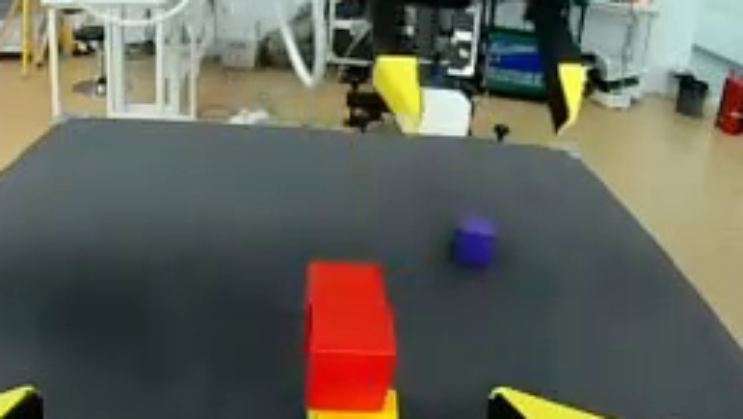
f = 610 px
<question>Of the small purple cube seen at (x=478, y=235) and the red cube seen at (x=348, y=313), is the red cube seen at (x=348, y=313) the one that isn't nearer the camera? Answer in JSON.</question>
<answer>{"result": "no"}</answer>
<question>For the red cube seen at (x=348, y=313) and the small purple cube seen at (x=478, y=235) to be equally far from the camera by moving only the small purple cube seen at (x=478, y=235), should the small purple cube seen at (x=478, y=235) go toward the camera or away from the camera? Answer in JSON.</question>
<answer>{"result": "toward the camera"}</answer>
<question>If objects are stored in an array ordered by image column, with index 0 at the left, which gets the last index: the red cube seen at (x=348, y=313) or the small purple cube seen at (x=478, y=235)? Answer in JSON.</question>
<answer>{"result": "the small purple cube"}</answer>
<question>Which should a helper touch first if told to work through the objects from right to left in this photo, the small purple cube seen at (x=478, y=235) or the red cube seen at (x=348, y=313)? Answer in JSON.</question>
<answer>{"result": "the small purple cube"}</answer>
